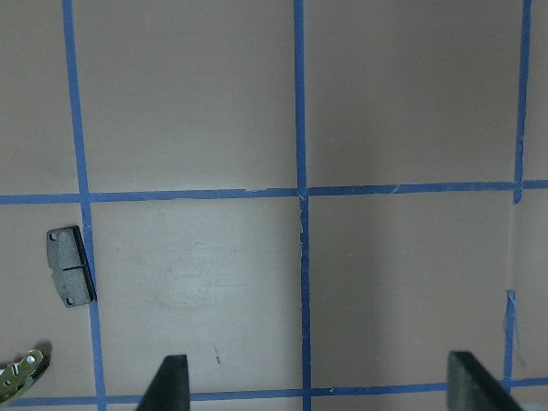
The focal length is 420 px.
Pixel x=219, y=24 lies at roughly 44 centimetres from the camera.
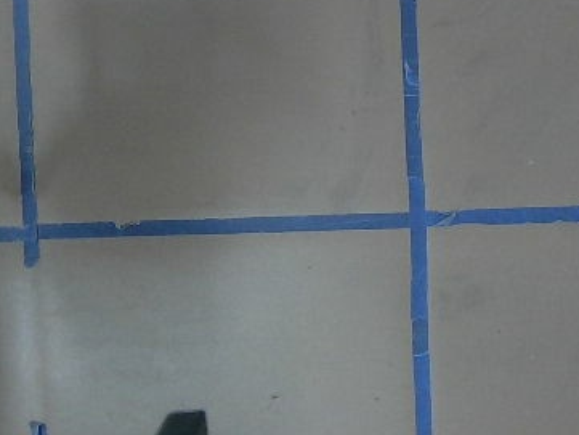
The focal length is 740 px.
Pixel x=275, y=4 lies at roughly 45 centimetres from the camera.
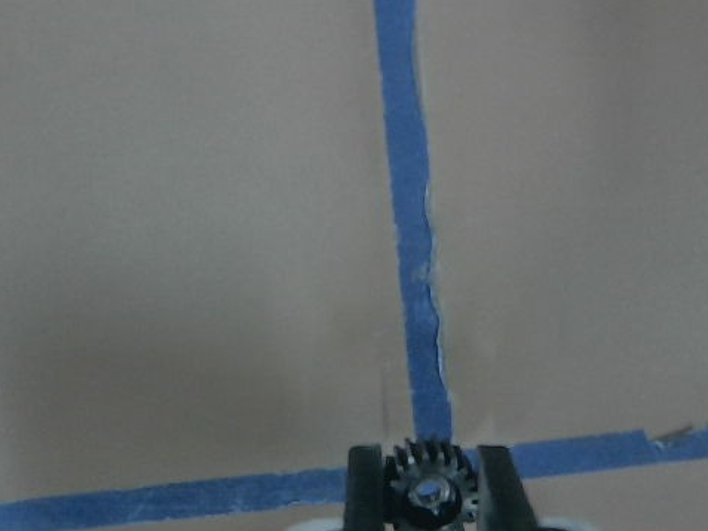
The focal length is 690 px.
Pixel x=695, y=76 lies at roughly 17 centimetres from the camera.
